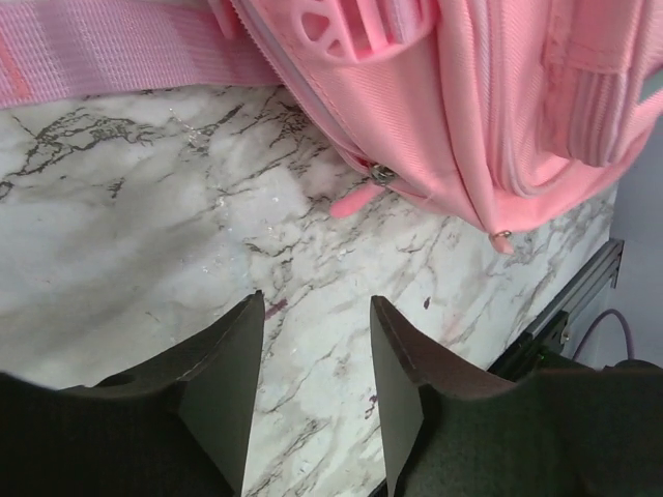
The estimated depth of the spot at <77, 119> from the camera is 129 mm.
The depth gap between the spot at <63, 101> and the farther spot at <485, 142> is 25 mm.
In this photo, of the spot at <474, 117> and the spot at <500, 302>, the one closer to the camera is the spot at <474, 117>.
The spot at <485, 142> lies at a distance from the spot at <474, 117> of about 20 mm.
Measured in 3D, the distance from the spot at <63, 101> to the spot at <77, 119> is 6 mm.
